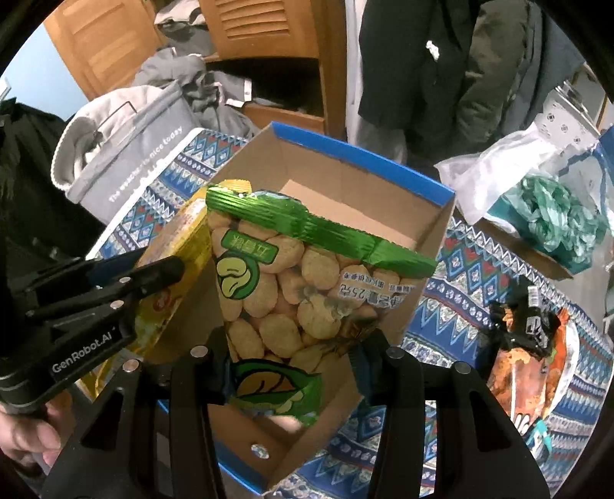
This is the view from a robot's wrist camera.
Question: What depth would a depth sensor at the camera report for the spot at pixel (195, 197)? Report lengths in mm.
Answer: 176mm

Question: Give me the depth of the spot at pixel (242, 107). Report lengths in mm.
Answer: 765mm

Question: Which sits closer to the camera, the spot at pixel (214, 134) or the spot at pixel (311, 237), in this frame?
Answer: the spot at pixel (311, 237)

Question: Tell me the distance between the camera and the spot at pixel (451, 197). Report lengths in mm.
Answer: 182mm

